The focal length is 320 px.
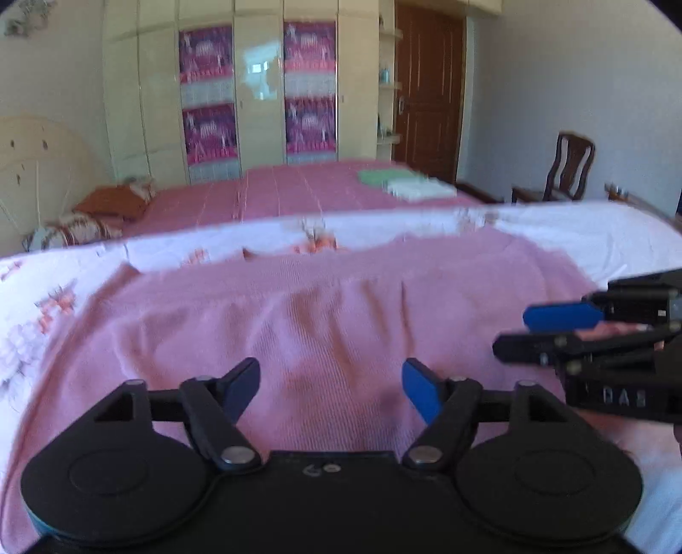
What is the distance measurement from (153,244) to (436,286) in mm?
298

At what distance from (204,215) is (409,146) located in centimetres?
230.6

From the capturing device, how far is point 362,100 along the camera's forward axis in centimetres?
210.0

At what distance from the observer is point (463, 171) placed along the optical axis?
312.2 cm

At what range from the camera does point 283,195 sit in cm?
125.8

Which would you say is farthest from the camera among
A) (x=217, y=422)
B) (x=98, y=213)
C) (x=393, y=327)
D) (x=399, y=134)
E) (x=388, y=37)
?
(x=399, y=134)

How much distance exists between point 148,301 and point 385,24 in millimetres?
3008

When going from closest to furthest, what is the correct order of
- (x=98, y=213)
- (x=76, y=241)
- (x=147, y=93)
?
(x=76, y=241)
(x=98, y=213)
(x=147, y=93)

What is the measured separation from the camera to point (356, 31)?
175.7cm

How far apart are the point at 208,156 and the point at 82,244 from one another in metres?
1.367

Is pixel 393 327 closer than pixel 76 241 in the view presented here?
Yes

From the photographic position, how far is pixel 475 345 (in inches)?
7.49

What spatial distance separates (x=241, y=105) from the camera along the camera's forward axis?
1887 mm

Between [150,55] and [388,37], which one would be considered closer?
[150,55]

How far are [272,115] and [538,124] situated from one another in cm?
213.4

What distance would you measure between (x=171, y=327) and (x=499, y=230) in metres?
0.364

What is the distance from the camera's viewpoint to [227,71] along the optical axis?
5.629ft

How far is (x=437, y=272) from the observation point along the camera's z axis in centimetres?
26.2

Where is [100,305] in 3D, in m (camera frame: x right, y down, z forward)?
(-0.195, 0.013, 0.215)

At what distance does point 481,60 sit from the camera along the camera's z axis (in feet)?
7.505

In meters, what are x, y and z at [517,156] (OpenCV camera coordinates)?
(1.655, -1.195, 2.321)

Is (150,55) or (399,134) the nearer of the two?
(150,55)

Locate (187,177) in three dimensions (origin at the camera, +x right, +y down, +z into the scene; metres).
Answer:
(-1.057, -0.809, 2.037)
